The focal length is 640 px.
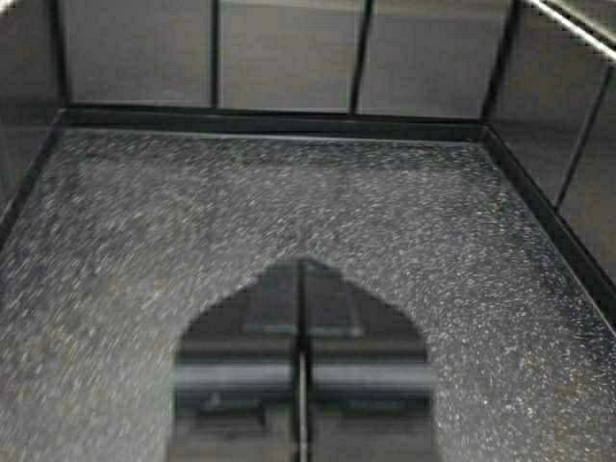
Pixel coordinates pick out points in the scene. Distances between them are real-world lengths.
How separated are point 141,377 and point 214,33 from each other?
1.099 m

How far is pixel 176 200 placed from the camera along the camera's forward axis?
173.4cm

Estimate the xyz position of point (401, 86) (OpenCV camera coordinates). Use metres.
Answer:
(0.293, -0.520, 2.041)

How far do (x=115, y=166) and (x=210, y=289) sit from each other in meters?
0.623

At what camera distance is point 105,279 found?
1445 millimetres

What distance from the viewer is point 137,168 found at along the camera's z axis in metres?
1.851

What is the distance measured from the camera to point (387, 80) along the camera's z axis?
2.022 m

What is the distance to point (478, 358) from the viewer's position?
53.12 inches

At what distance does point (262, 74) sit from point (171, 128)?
33.7 centimetres

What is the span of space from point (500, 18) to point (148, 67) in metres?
1.076

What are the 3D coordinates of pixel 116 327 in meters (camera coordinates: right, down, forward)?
(-0.400, 0.163, 1.325)

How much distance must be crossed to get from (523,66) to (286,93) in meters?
0.719

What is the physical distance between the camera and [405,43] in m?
1.958

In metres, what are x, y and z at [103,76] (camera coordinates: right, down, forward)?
(-0.619, -0.519, 1.920)

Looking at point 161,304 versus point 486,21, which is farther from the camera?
point 486,21

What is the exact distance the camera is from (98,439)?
1106 millimetres

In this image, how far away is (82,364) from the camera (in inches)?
48.71

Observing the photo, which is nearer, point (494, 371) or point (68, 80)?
point (494, 371)

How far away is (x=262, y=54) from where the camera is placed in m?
1.931

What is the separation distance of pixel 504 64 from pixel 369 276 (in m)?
0.934

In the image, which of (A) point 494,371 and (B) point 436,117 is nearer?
(A) point 494,371
